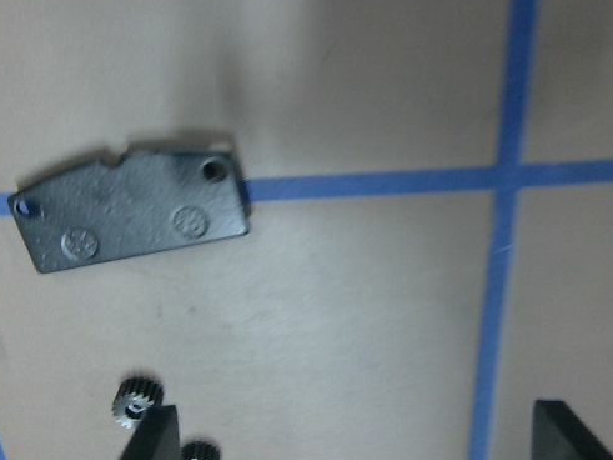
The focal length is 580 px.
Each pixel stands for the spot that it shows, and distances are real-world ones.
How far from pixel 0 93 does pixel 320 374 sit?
0.176 meters

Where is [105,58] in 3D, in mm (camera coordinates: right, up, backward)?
(-72, 62, -206)

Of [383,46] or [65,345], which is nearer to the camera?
[383,46]

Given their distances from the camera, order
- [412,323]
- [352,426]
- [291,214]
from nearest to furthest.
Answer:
[291,214], [412,323], [352,426]

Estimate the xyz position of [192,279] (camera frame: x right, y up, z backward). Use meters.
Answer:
(-0.048, -0.021, -0.246)

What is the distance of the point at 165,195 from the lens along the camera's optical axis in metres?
0.218

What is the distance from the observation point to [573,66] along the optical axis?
209 mm

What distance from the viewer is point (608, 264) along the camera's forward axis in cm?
24.6

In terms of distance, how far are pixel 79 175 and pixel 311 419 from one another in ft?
0.511

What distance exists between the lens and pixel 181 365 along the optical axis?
0.266m

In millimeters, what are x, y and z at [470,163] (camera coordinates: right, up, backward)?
(64, 26, -225)

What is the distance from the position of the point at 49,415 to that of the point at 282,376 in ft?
0.370

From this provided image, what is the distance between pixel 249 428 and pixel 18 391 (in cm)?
10.9

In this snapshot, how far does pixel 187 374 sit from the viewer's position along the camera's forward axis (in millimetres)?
268

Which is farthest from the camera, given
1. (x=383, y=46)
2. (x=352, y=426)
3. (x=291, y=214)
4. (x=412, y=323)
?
(x=352, y=426)

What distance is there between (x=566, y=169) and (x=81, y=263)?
19.4 centimetres

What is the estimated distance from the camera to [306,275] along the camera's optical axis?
0.247m

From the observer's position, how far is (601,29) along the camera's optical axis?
203 millimetres

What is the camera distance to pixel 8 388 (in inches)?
10.63

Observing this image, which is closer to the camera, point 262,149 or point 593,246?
point 262,149

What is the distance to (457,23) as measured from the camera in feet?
0.661

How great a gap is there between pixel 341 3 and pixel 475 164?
80 millimetres

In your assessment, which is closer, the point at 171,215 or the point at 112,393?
the point at 171,215
